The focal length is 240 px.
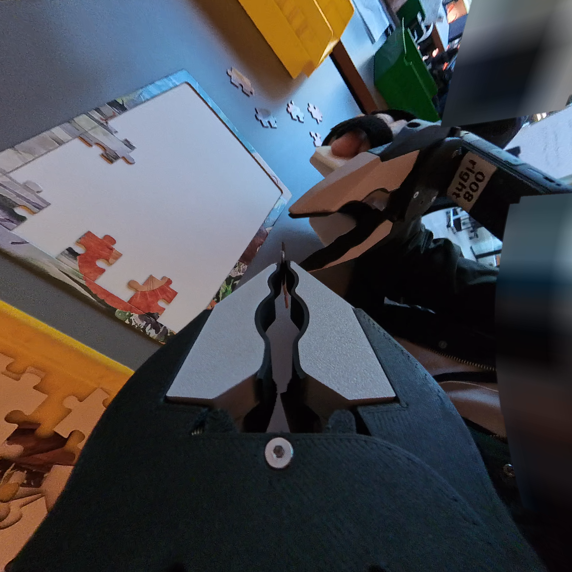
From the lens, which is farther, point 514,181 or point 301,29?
point 301,29

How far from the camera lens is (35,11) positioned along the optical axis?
220mm

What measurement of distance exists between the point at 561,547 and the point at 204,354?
0.41 meters

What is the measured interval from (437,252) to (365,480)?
49.3 centimetres

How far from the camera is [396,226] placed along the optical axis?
22.3 cm

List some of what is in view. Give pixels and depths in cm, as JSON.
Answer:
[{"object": "green bin", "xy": [402, 74], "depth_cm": 71.5}, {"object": "board", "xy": [173, 173], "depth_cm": 27.4}]

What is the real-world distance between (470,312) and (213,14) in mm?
634

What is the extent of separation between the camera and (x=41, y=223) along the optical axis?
19.2 centimetres

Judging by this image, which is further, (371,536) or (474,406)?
(474,406)

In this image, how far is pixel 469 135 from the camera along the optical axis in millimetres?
202

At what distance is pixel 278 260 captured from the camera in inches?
13.94

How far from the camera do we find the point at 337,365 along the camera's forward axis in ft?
0.24

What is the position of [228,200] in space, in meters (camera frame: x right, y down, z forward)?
(-0.076, -0.114, 0.317)

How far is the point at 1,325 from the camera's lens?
11.5cm

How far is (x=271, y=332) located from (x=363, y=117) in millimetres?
245

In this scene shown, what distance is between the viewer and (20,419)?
161 mm

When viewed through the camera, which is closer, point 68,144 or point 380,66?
point 68,144

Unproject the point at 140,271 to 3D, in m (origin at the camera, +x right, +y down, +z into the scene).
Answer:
(-0.140, -0.014, 0.231)
